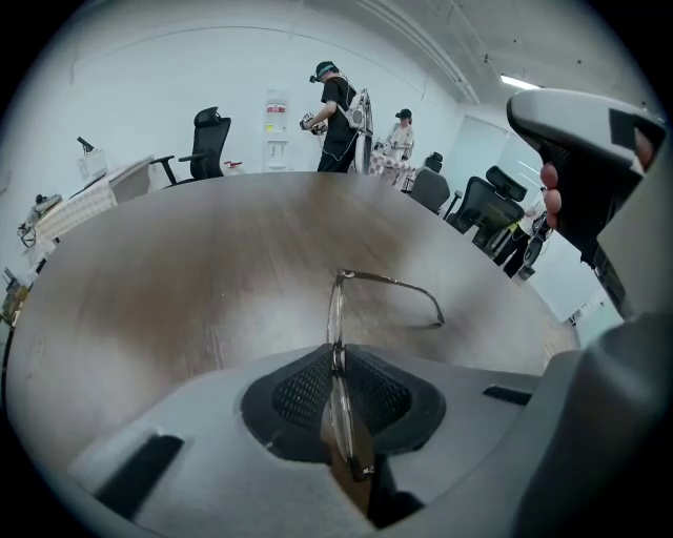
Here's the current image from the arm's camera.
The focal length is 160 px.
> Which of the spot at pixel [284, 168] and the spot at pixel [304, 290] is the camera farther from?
The spot at pixel [284, 168]
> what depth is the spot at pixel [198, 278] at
About 15.6 centimetres
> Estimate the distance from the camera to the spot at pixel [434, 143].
About 262.1 centimetres
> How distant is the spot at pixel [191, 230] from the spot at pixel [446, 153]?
About 476.1 centimetres
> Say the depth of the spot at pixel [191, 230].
About 20.7 centimetres
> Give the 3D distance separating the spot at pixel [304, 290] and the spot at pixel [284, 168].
About 207.4 centimetres
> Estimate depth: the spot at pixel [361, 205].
About 37.6 centimetres
